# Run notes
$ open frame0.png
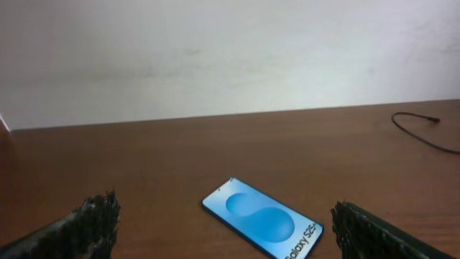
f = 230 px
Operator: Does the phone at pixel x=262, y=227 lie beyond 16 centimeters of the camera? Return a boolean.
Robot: True
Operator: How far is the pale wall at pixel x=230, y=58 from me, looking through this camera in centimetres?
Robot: About 57.4 centimeters.
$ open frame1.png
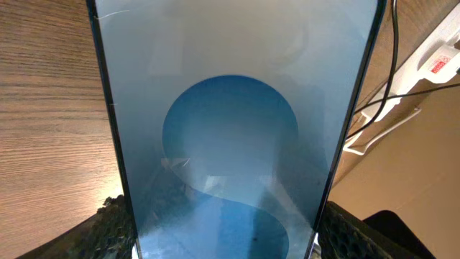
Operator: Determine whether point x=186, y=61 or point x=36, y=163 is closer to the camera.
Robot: Point x=186, y=61.
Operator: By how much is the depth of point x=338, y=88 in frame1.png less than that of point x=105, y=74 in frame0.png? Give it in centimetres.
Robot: 50.4 centimeters.
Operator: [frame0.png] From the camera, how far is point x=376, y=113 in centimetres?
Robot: About 59.9 centimeters.
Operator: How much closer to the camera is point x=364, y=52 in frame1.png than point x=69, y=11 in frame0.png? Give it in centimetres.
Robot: 44.3 centimeters.
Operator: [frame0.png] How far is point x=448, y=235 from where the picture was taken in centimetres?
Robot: About 28.3 centimeters.
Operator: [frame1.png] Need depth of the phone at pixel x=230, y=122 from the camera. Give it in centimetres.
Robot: About 7.7 centimeters.
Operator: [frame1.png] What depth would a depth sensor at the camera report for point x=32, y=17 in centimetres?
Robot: About 10.2 centimeters.
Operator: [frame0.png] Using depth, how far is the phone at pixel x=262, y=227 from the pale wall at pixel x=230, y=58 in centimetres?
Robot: About 40.8 centimeters.
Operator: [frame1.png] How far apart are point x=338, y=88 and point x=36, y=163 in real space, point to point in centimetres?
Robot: About 18.1 centimeters.
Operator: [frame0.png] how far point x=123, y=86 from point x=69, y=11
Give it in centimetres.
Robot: About 19.1 centimeters.
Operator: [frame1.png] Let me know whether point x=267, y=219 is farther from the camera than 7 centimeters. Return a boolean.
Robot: True
